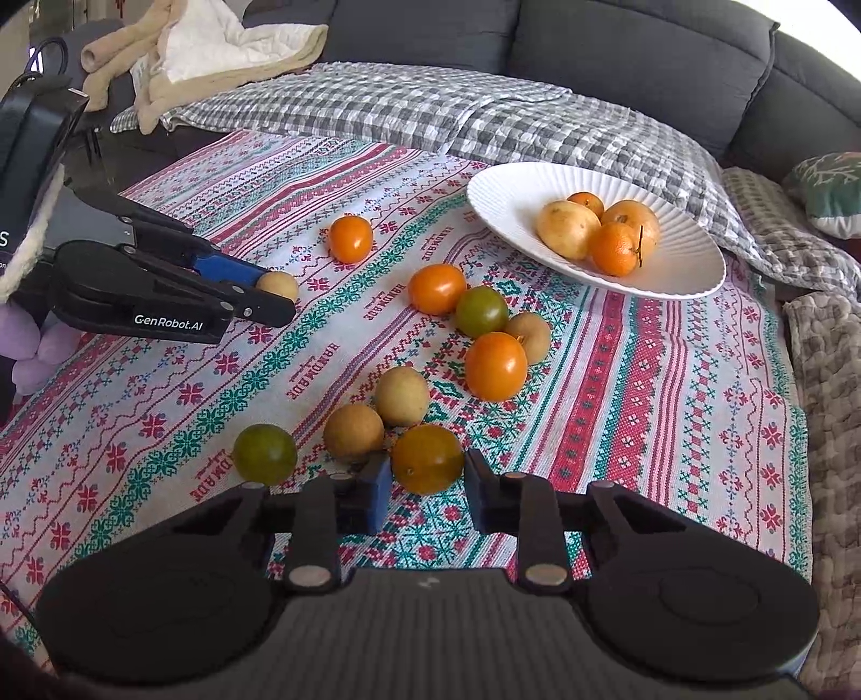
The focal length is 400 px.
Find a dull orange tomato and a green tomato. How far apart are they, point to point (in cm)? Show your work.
Dull orange tomato: at (498, 365), depth ≈ 18.2 cm
Green tomato: at (482, 309), depth ≈ 21.9 cm
Difference across the image ≈ 3.1 cm
Depth difference = 21.9 - 18.2 = 3.7 cm
Total distance = sqrt(difference across the image^2 + depth difference^2) = sqrt(3.1^2 + 3.7^2) = 4.8 cm
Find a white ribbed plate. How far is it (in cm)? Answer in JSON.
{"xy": [686, 266], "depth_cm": 25.6}
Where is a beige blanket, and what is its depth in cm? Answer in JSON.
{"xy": [228, 62], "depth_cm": 82.8}
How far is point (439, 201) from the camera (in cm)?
33.9
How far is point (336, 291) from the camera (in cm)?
25.8
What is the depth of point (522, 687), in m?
0.04
